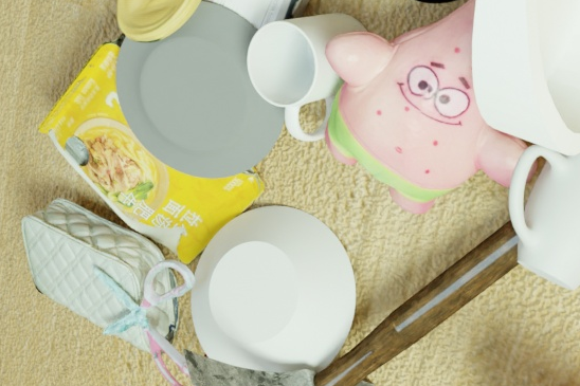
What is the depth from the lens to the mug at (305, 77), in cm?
85.7
